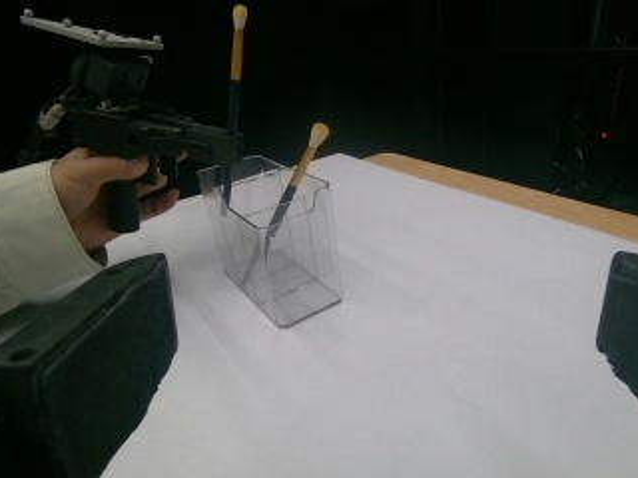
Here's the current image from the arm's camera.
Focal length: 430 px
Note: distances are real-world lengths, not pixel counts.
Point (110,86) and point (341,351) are 0.26 m apart.
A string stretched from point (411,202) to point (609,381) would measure 0.31 m.
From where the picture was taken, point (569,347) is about 0.27 m away.
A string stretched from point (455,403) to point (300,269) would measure 0.14 m.
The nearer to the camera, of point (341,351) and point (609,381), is point (609,381).
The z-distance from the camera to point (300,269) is 0.32 m.
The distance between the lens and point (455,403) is 0.25 m.
